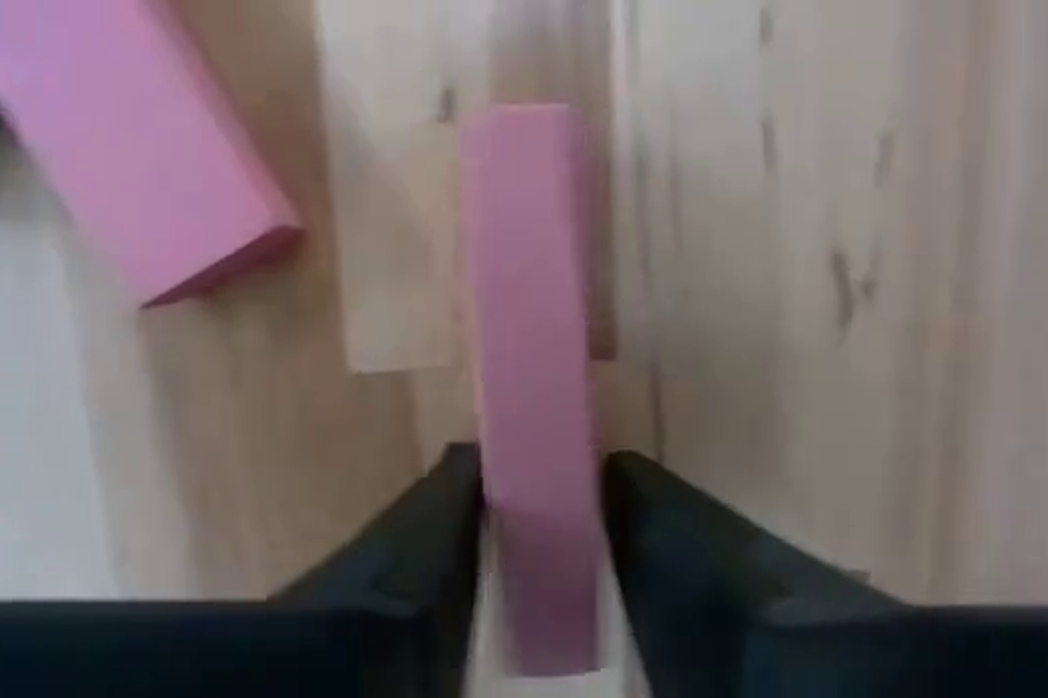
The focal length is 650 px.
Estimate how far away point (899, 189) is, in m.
0.09
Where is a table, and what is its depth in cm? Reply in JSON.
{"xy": [850, 299], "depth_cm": 9.5}
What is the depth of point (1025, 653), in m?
0.04
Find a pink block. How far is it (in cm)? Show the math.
Location: (529, 378)
Edges: (516, 103), (548, 675)
Span in pixels = √((548 - 516)² + (675 - 103)²) = 573 px
True span ≈ 7.1 cm
Distance = focal length · true span / span in pixels = 650 · 7.1 / 573 = 8.1 cm
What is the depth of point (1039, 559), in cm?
10.4
